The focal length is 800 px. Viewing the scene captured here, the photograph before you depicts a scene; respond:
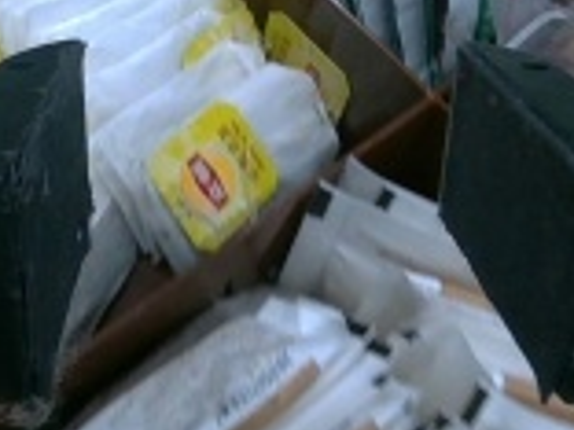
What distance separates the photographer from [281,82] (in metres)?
0.20

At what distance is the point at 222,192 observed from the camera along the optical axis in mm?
195

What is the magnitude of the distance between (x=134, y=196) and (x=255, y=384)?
0.06m

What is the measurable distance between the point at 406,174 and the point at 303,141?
0.03m

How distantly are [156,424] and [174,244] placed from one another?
5.2 cm

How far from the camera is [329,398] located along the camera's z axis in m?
0.16

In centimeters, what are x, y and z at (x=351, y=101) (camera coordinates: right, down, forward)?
(1.6, -3.0, 20.7)

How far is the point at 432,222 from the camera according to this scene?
17.1 centimetres

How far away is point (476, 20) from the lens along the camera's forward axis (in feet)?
0.66

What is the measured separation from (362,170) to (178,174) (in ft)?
0.15

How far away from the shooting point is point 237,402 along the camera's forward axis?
0.15 metres

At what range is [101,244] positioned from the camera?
190 millimetres

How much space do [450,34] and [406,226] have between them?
0.194 feet

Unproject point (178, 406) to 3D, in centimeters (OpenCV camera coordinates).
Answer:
(-2.1, 3.6, 15.4)

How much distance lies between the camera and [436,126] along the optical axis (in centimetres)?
18.9

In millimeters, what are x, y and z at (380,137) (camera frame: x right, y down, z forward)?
(20, -17, 178)

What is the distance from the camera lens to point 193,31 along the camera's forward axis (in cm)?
20.2
